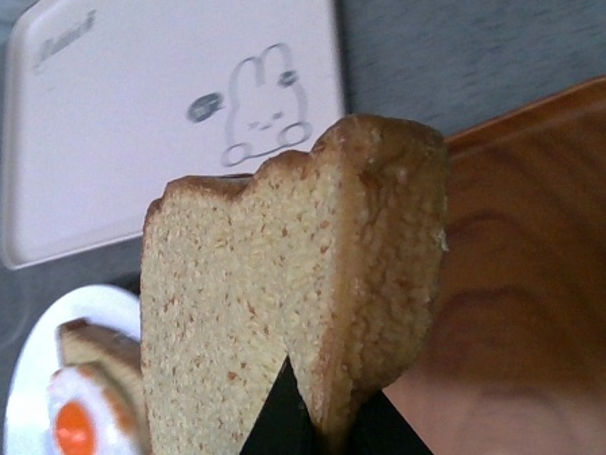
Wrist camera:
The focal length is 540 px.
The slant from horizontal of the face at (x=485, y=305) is 0°.
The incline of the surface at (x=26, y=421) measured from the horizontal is 13°.
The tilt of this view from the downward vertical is 35°.
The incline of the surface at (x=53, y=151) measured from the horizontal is 1°.
